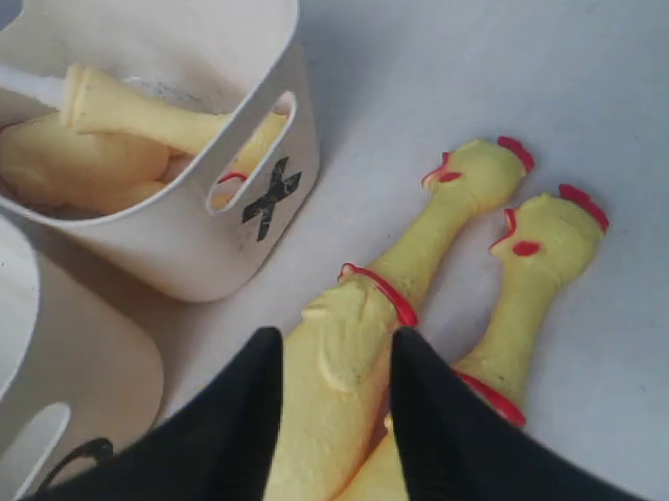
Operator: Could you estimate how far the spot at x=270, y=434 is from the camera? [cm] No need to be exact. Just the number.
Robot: 10
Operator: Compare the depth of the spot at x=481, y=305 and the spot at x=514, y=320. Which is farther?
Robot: spot at x=481, y=305
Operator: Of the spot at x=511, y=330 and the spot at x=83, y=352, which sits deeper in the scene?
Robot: spot at x=511, y=330
